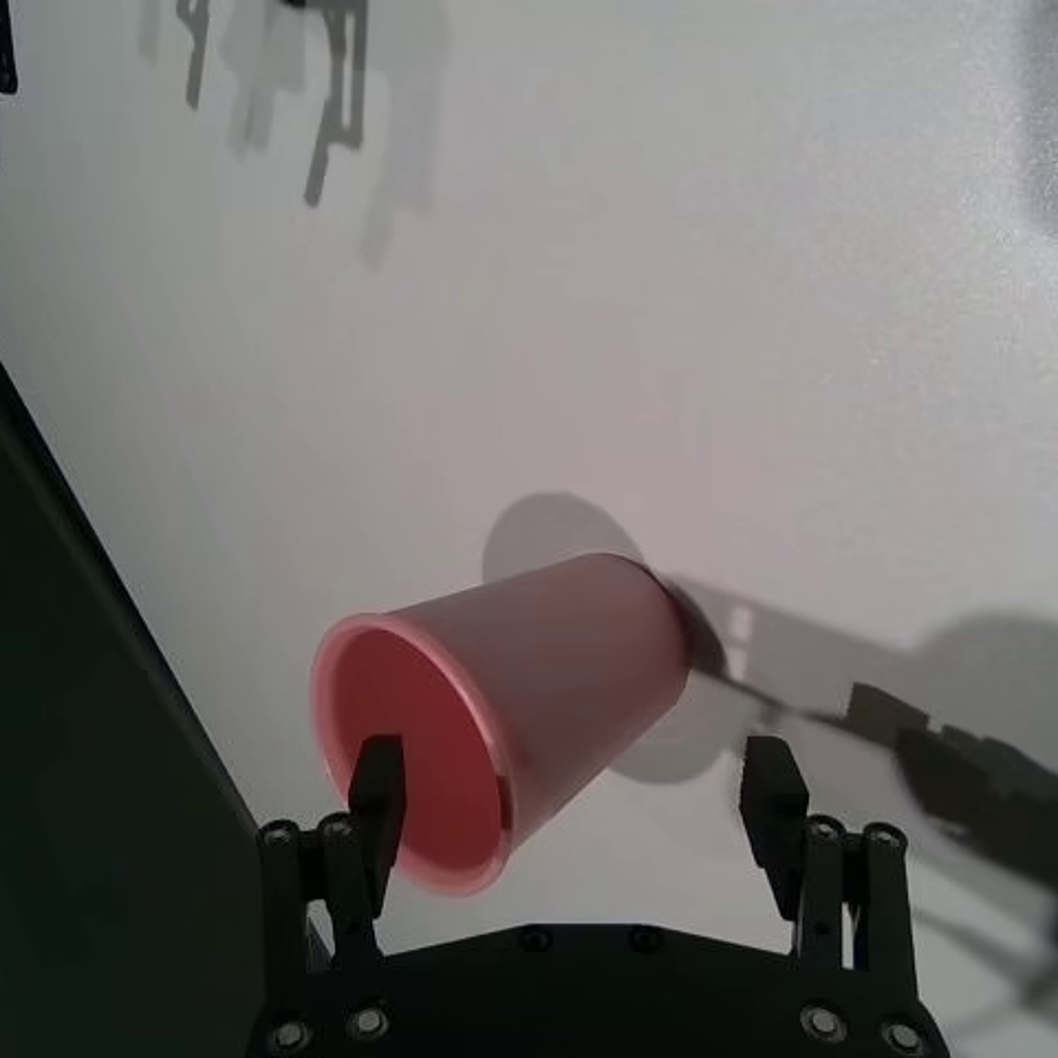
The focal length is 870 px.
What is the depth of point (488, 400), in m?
0.264
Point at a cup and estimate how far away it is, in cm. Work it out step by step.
Location: (549, 686)
Edge pixels: (415, 606), (585, 783)
Apparent size = √((585 - 415)² + (783 - 606)²) = 245 px
Real size ≈ 5.5 cm
Depth = focal length × real size / apparent size = 870 × 5.5 / 245 = 19.5 cm
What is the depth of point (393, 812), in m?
0.163
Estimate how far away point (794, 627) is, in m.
0.211
